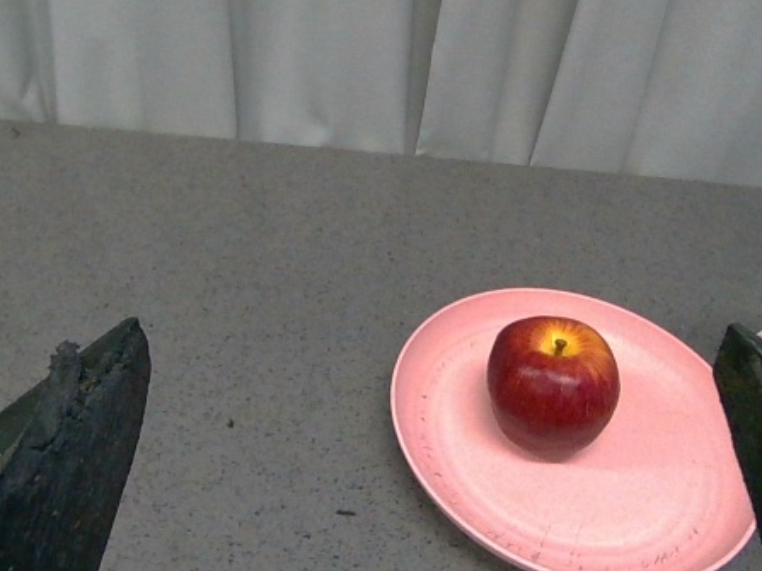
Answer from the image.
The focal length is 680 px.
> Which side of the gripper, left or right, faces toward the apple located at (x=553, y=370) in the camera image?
Right
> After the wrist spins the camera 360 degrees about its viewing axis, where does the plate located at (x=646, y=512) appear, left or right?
Right
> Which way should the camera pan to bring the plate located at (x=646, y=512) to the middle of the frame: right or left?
Right
